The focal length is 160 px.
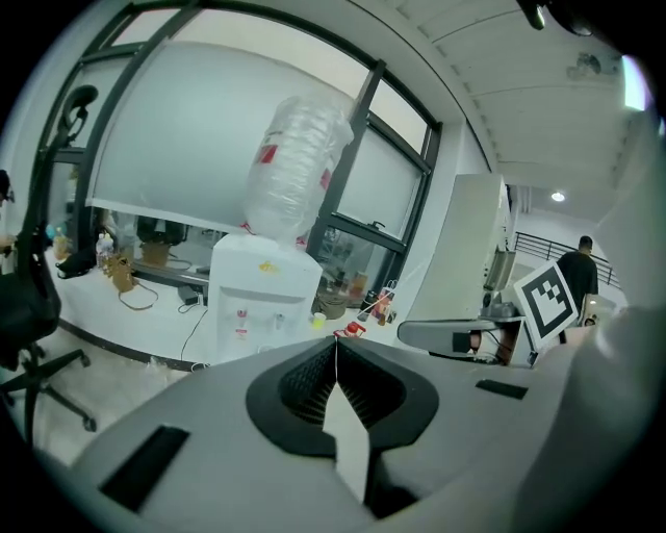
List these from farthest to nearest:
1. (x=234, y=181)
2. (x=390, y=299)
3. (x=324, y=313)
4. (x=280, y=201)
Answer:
(x=390, y=299) > (x=324, y=313) > (x=234, y=181) > (x=280, y=201)

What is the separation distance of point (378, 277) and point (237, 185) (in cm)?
149.7

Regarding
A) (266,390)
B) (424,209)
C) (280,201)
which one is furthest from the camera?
(424,209)

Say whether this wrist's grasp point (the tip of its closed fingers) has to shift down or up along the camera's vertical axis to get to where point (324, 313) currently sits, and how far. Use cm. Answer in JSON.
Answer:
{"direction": "down", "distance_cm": 28.1}

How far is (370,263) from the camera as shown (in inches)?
62.45

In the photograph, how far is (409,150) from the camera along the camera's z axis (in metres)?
1.14

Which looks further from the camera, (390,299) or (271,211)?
(390,299)

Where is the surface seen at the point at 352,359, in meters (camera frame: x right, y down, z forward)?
(0.012, 0.057, 0.086)

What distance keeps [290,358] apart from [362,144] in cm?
138.0

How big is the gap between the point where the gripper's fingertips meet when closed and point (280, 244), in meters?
0.39

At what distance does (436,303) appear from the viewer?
1140mm

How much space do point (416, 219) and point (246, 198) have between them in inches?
58.84

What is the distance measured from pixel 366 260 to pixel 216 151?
1.47m

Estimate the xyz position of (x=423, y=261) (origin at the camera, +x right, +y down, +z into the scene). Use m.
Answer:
(0.816, -0.027, 1.315)

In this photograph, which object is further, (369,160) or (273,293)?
(369,160)

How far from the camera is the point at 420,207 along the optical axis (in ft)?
4.56

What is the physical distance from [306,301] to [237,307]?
0.689 feet

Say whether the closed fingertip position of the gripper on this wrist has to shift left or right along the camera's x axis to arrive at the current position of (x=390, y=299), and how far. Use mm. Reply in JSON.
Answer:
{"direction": "right", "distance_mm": 477}

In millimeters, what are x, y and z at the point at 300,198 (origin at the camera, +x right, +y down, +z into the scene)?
(-92, -186, 416)

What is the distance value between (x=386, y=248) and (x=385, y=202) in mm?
472

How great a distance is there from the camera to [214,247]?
32.9cm

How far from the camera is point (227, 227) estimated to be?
844 millimetres

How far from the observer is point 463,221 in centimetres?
104.4

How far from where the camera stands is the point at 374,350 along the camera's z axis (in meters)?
0.08

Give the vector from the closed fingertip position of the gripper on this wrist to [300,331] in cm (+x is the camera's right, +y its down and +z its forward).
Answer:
(-12.0, 17.5, 39.6)

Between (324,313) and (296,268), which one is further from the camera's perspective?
(324,313)

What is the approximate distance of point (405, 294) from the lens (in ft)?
4.53
